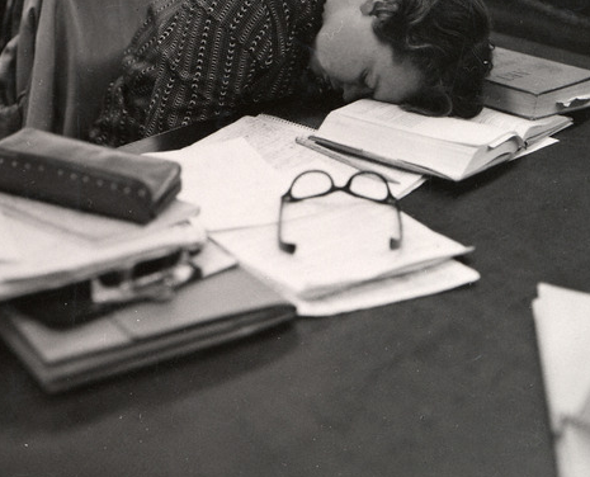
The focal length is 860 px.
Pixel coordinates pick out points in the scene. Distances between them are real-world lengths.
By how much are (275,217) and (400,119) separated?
16.0 inches

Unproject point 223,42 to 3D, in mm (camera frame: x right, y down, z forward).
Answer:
(-123, -341, 1477)

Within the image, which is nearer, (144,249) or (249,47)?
(144,249)

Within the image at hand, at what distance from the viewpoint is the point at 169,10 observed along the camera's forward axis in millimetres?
1497

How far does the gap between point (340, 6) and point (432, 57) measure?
0.78 feet

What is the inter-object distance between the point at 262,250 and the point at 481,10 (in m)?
0.81

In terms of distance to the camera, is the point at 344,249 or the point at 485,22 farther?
the point at 485,22

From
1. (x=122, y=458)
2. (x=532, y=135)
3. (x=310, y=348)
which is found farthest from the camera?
(x=532, y=135)

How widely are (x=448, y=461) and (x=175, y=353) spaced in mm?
260

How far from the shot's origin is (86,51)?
155 cm

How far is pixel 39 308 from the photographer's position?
79 cm

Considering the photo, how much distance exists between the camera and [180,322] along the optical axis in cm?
82

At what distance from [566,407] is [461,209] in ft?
1.31

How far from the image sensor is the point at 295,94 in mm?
1598

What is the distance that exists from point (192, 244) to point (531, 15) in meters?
3.26

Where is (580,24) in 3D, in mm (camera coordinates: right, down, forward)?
(1212, -912, 3716)

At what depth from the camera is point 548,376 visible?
0.89m

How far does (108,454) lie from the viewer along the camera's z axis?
72cm

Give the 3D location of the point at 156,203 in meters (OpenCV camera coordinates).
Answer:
(-0.14, -0.03, 0.85)

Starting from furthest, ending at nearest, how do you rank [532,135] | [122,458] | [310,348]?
[532,135] > [310,348] > [122,458]

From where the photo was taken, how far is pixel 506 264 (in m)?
1.07

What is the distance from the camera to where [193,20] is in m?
1.47

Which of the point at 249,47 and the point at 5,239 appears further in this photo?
the point at 249,47
